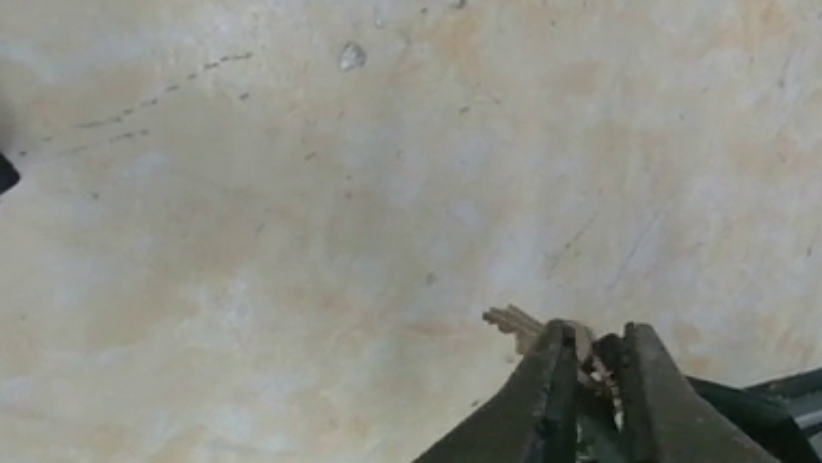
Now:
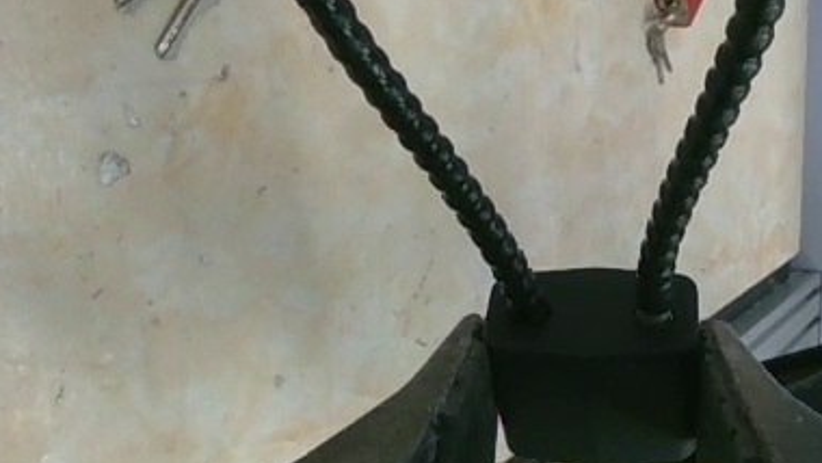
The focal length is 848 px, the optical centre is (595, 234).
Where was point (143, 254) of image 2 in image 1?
[355, 135]
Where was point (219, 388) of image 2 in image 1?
[381, 267]
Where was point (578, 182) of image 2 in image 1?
[750, 191]
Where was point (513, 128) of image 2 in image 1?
[702, 122]
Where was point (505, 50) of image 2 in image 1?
[715, 48]
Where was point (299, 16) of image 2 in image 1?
out of view
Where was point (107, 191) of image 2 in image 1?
[342, 74]
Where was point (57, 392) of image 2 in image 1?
[258, 226]
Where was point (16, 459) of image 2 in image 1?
[214, 268]
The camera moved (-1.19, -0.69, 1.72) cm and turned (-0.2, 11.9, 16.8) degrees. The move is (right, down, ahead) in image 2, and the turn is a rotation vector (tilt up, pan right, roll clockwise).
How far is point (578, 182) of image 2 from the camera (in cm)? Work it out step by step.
Same point in image 1: (750, 191)
Lens distortion: small
With the camera's turn undone = (750, 191) rotated by (0.2, -11.9, -16.8) degrees = (556, 172)
Shift in x = 556 - 578 = -22 px
Pixels from centre = 556 - 595 = -39 px
Depth = (focal length * move right - pixels from centre * move ahead) / shift = (848 * (-1.19) - (-39) * 1.72) / (-22) = (-1009.12 - (-67.08)) / (-22) = -942.04 / (-22) = 42.8 cm
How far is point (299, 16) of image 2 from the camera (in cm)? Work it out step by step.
Same point in image 1: out of view, so can't triangulate
Estimated depth: about 27.1 cm
